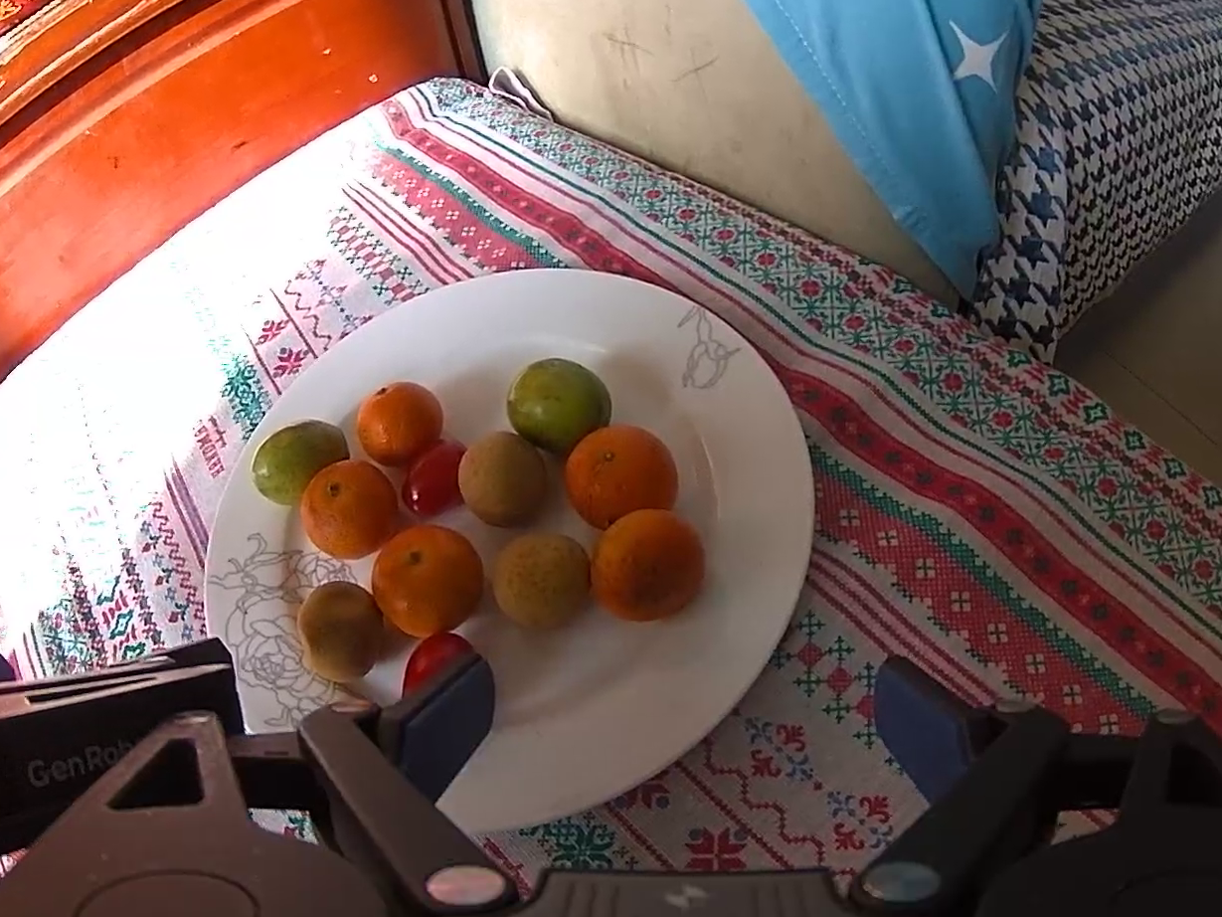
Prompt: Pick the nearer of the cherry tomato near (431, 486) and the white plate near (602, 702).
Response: the white plate

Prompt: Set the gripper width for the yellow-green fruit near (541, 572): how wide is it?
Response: about 2.6 centimetres

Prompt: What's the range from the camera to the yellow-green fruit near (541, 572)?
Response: about 19.2 centimetres

